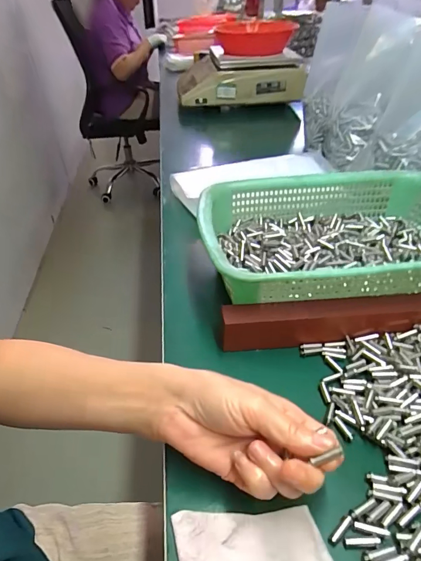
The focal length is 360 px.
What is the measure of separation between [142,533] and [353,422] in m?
0.250

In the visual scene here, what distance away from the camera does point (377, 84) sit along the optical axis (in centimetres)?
67.0

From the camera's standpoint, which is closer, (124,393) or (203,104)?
(124,393)

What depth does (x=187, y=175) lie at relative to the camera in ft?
2.117

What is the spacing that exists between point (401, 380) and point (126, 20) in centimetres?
230.2

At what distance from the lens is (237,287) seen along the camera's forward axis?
1.214 ft

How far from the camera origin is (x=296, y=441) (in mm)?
201

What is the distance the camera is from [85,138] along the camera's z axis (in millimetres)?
2425

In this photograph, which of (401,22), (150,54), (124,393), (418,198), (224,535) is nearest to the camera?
(224,535)

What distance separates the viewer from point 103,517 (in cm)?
36.0

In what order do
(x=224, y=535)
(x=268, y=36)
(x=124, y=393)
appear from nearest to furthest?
1. (x=224, y=535)
2. (x=124, y=393)
3. (x=268, y=36)

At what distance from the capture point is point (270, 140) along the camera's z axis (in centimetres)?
111.6

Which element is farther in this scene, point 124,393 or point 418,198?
point 418,198

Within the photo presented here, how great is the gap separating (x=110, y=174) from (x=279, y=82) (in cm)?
197.6

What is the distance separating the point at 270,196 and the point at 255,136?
26.63 inches

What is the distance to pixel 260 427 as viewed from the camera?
0.681 ft

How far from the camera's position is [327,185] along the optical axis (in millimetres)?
509

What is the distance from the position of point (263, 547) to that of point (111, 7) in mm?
2406

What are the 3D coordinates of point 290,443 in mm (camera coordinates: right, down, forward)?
(46, 96, 202)

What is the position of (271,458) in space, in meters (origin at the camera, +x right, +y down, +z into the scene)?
(0.036, 0.107, 0.203)

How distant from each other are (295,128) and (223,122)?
0.650 feet

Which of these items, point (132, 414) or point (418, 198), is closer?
point (132, 414)

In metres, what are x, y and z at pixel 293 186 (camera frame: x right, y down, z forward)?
(0.104, -0.113, 0.506)
